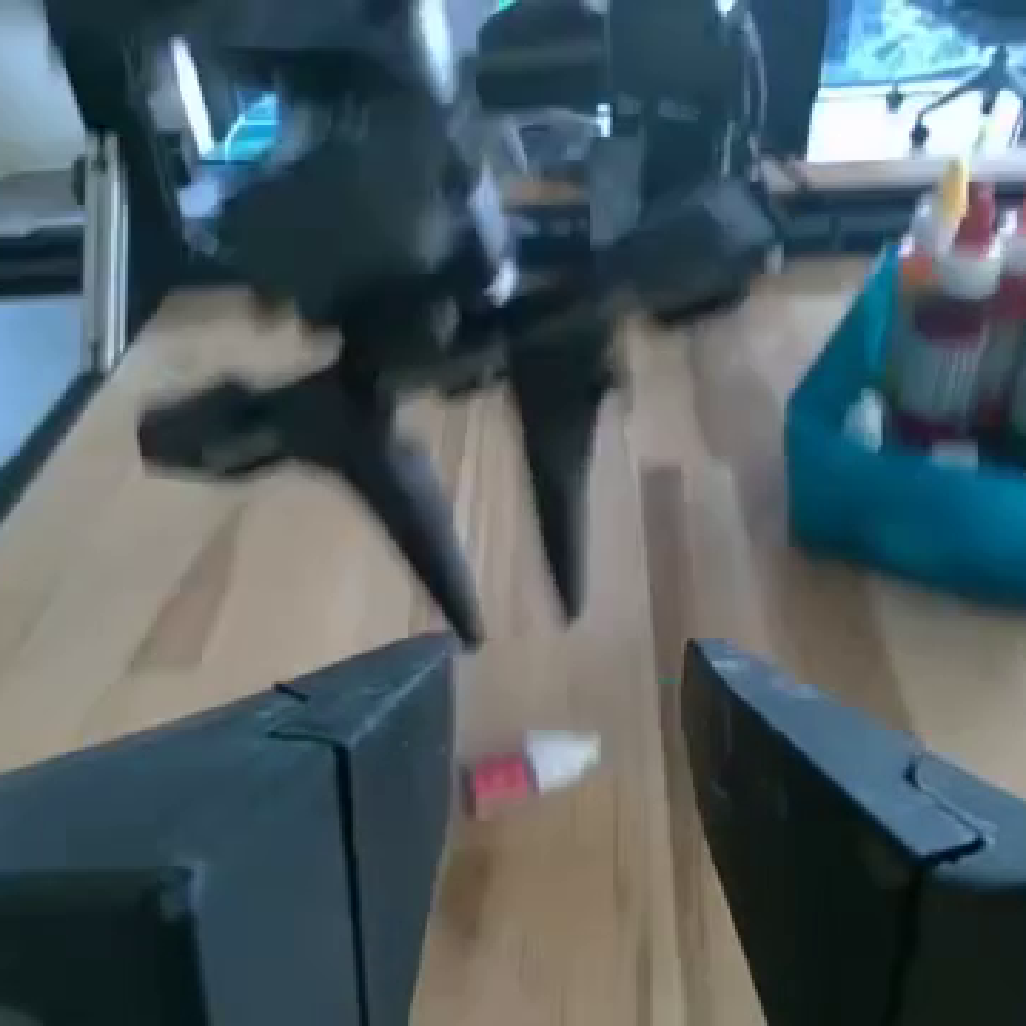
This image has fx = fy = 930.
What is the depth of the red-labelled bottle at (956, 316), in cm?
37.7
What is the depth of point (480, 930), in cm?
28.1
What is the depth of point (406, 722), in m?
0.081
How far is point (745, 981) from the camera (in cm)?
26.2
